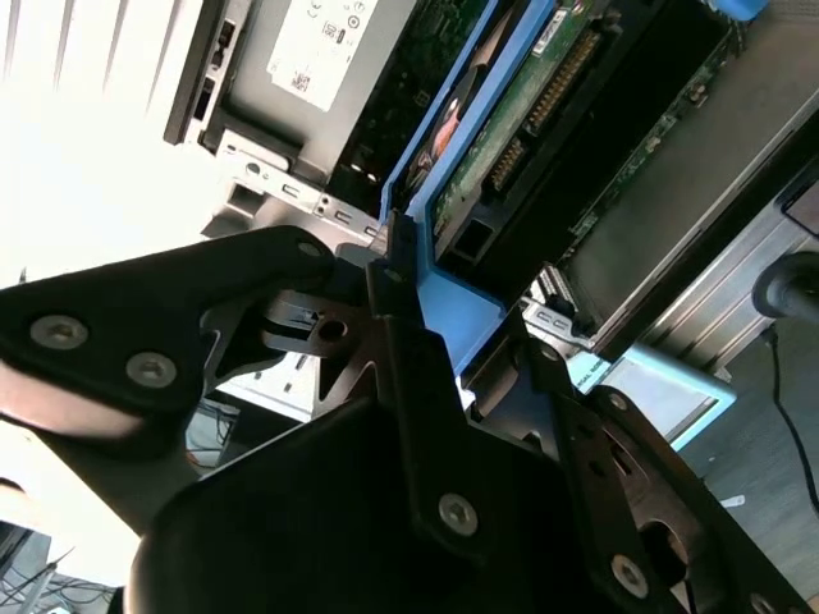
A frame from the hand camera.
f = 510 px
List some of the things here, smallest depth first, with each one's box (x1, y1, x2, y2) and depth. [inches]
green circuit board: [434, 3, 600, 237]; 4.4 in
blue plastic bracket: [381, 0, 554, 375]; 5.2 in
green circuit board: [563, 22, 746, 258]; 16.9 in

